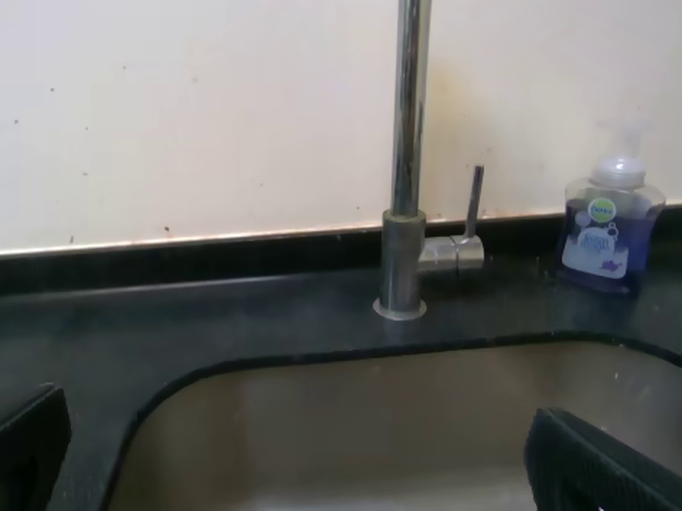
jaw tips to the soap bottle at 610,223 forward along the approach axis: 284 millimetres.
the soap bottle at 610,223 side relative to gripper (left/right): Right.
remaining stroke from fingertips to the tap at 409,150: 277 millimetres.
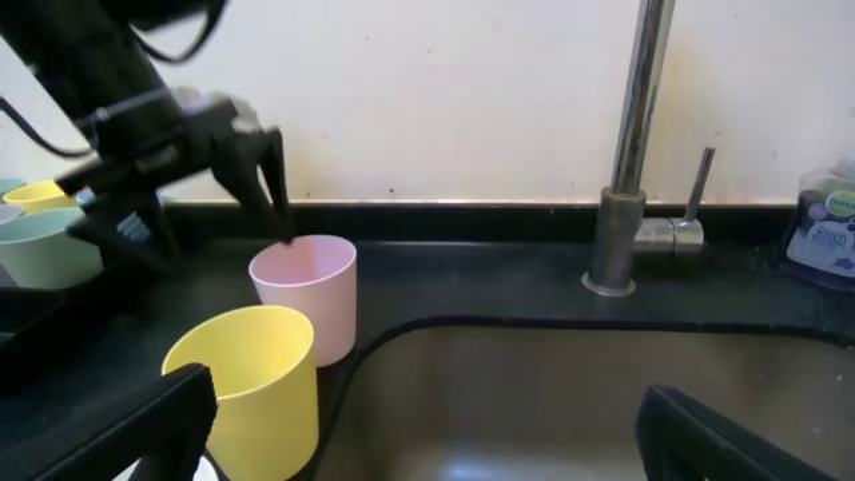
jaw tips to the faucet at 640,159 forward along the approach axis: 259 millimetres.
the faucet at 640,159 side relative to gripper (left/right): Right.
